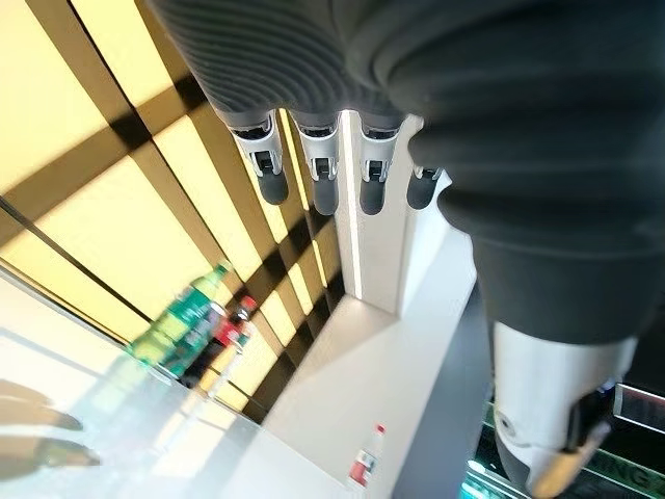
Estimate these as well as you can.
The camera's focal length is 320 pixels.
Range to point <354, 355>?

116.8 centimetres.

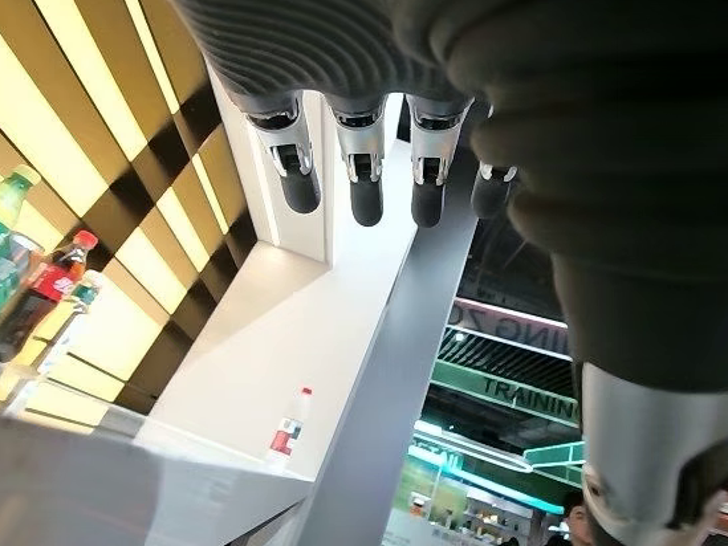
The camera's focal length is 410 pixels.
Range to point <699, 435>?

6.2 centimetres.

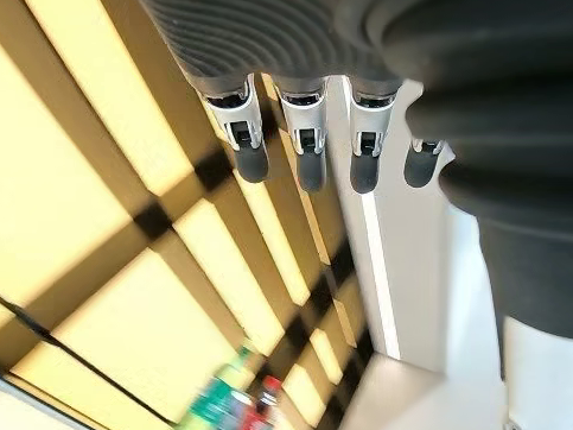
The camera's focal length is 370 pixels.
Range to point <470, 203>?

6.3 centimetres.

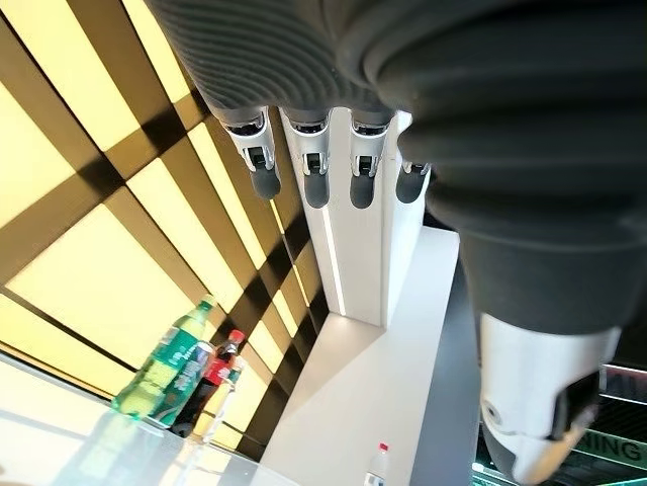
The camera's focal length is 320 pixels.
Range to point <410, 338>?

118.5 centimetres.

